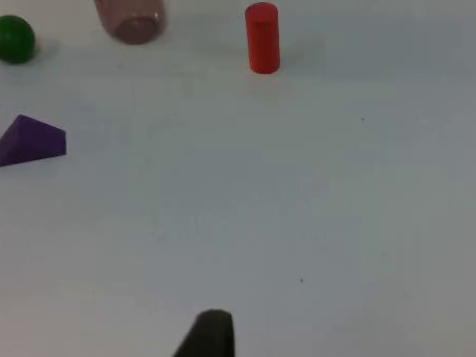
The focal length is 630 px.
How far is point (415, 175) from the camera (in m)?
0.505
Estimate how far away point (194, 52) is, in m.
0.624
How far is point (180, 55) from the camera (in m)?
0.622
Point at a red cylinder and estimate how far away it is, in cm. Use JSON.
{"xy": [260, 15], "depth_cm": 55.5}
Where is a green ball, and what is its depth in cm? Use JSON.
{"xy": [10, 37], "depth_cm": 60.0}
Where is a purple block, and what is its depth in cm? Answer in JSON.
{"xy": [29, 139], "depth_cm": 52.4}
